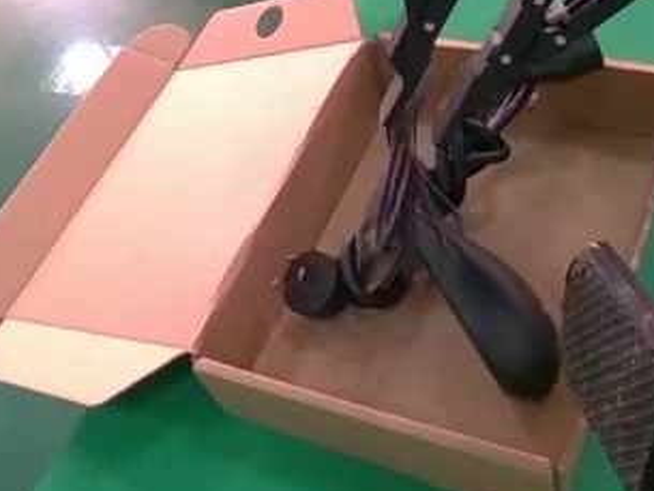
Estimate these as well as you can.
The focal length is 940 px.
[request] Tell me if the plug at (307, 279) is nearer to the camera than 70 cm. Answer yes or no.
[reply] Yes
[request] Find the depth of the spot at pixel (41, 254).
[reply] Approximately 59.6 cm
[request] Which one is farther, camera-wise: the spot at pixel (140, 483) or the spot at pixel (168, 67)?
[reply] The spot at pixel (168, 67)
